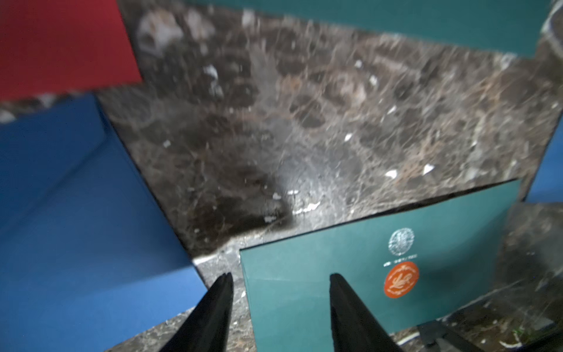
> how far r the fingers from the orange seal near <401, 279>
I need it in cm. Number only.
11.4
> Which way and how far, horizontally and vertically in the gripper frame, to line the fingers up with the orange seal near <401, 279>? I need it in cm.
right 9.6, then down 4.9
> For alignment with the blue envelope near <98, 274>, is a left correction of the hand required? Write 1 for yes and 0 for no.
1
